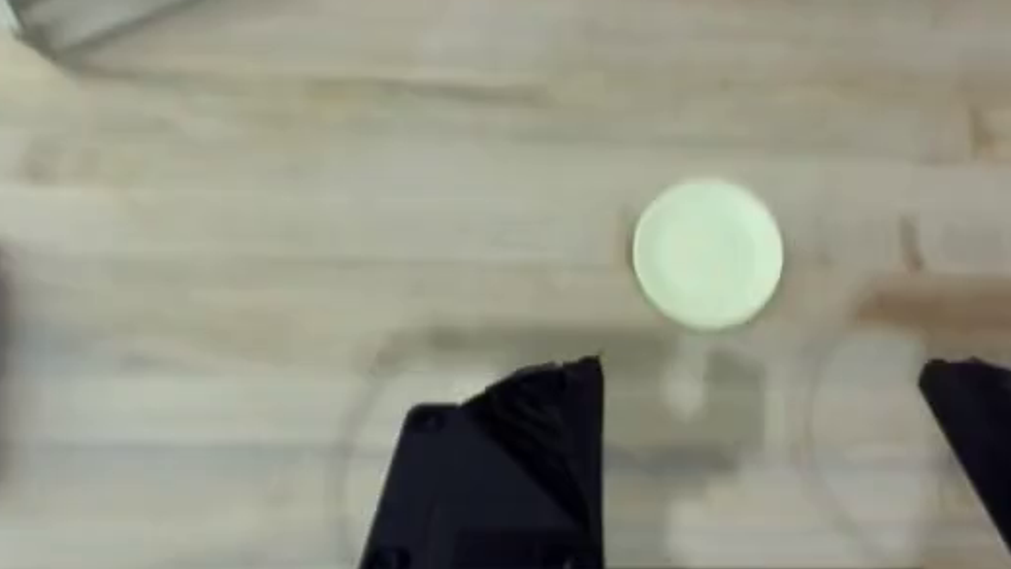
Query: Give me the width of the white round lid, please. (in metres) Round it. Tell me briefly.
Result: It measures about 0.12 meters.
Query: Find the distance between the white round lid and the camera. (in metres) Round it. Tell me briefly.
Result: The white round lid sits about 0.54 meters away.
